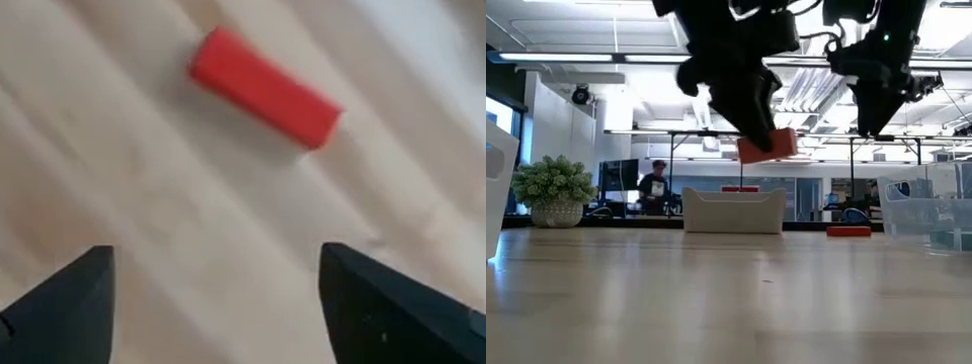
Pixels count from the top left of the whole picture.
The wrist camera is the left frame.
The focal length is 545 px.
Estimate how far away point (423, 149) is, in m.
0.31
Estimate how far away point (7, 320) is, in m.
0.07
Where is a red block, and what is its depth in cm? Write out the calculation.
Pixel: (264, 84)
Edge pixels: (199, 47), (331, 134)
Size in pixels = √((331 − 199)² + (134 − 47)²) = 158 px
Real size ≈ 7.9 cm
Depth = focal length × real size / size in pixels = 545 × 7.9 / 158 = 27.2 cm
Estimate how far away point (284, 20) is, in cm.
29.5
